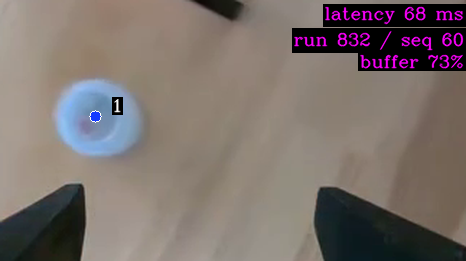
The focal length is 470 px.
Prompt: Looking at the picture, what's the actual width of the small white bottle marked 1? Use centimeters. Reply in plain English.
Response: 4.7 centimeters or so.

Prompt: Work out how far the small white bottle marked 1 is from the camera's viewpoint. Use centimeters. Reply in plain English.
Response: It's roughly 25.3 centimeters from the lens.

